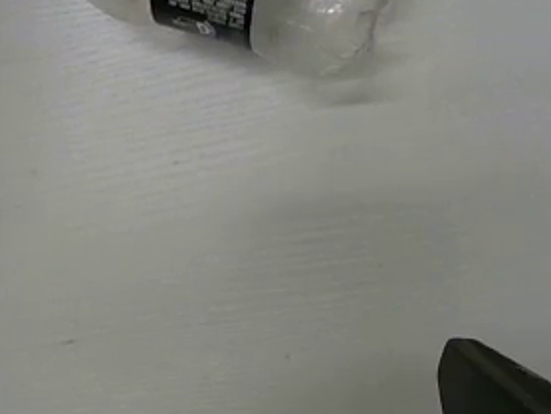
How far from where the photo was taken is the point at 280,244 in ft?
1.145

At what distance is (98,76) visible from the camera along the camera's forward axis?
35.0cm

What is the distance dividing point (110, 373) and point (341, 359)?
0.358 ft

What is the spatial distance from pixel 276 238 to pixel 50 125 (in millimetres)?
115

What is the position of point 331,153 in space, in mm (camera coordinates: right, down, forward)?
(24, -23, 345)

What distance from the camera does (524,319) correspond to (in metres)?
0.344

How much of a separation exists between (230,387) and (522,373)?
249 millimetres

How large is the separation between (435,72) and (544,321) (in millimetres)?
119

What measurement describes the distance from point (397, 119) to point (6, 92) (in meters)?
0.176

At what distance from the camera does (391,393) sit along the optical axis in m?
0.350

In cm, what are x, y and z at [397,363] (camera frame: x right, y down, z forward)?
(5.5, 7.1, 34.9)

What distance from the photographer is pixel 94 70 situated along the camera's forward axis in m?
0.350

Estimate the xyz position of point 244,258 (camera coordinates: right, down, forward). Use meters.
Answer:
(-0.014, 0.024, 0.351)

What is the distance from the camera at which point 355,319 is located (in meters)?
0.349

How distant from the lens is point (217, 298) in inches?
13.89

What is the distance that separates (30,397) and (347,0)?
231mm

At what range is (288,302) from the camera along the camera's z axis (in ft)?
1.150

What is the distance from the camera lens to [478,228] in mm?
342
